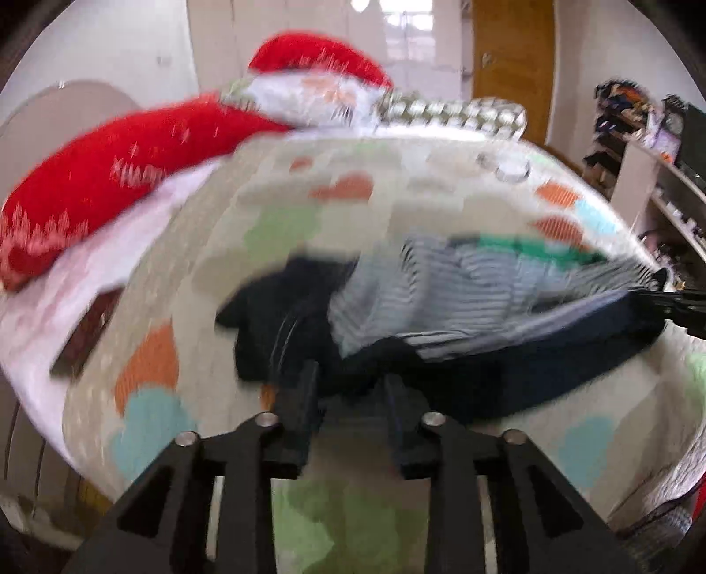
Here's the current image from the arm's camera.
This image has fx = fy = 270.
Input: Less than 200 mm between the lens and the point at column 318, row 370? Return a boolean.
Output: True
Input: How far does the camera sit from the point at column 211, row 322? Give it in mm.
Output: 205
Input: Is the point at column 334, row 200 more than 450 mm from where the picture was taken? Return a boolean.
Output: False
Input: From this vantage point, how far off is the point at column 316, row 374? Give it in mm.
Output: 105
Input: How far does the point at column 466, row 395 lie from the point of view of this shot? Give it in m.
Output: 0.134
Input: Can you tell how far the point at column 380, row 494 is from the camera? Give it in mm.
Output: 115
